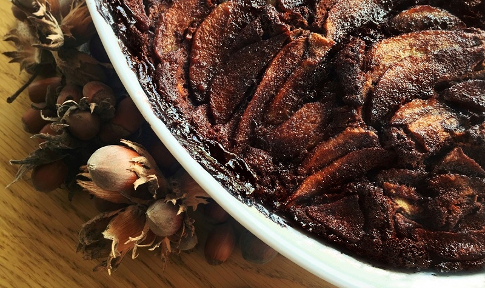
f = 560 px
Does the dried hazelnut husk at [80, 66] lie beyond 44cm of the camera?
no
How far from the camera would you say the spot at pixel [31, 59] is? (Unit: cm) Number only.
30.5
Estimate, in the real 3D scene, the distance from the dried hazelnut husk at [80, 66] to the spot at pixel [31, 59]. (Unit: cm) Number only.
3.3
